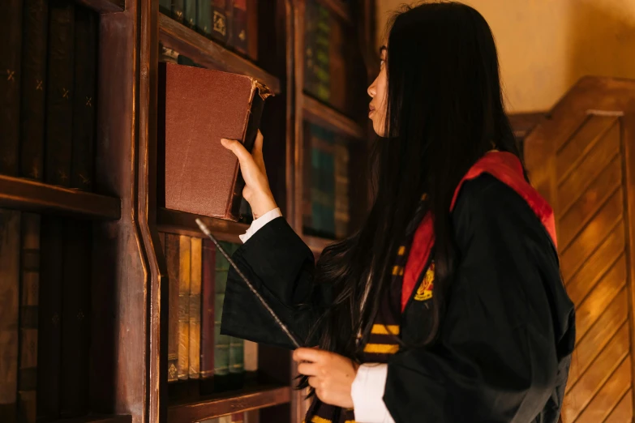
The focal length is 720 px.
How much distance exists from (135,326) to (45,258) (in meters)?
0.18

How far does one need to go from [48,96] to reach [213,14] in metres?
0.56

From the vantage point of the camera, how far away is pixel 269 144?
179cm

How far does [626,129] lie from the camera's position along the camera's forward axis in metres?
2.09

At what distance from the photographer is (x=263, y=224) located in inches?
50.3

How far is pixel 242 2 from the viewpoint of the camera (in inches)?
66.2

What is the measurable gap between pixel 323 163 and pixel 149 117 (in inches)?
38.9

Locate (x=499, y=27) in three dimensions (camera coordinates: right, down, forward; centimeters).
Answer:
(62, -63, 246)

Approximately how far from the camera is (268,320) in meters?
1.30

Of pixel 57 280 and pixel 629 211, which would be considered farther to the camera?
pixel 629 211

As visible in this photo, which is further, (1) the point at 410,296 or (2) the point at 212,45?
(2) the point at 212,45

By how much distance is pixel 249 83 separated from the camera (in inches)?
47.1

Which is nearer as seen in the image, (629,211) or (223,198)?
(223,198)

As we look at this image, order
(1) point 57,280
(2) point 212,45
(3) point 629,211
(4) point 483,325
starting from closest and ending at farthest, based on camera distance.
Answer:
(4) point 483,325
(1) point 57,280
(2) point 212,45
(3) point 629,211

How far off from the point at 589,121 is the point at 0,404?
1.76 m

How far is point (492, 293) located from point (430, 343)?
0.38ft

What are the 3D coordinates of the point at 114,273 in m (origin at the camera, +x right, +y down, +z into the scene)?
(-0.33, 0.10, 1.19)

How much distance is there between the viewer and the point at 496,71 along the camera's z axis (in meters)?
1.12

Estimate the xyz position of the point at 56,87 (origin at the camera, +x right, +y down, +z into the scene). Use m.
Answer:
(-0.40, -0.19, 1.11)

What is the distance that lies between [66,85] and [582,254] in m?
1.53

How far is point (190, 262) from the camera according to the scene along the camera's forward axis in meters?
1.44

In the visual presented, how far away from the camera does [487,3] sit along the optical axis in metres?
2.48

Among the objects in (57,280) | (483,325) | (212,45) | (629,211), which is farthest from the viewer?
(629,211)
